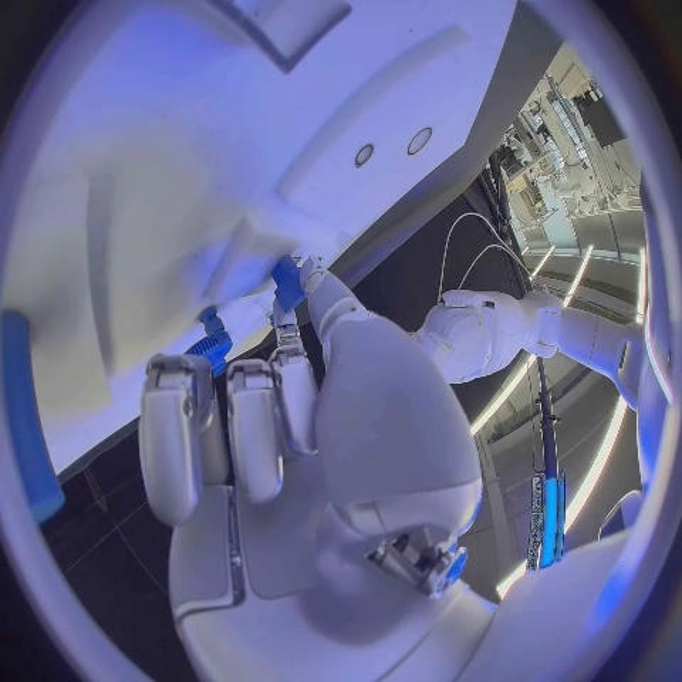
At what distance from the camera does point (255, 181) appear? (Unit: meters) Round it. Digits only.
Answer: 0.07
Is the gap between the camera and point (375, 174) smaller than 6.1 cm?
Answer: Nope.
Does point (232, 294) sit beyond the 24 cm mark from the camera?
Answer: Nope.
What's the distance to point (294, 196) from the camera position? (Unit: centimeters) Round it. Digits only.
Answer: 8
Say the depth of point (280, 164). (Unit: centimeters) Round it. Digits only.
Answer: 7
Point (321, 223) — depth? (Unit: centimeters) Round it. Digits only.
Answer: 13
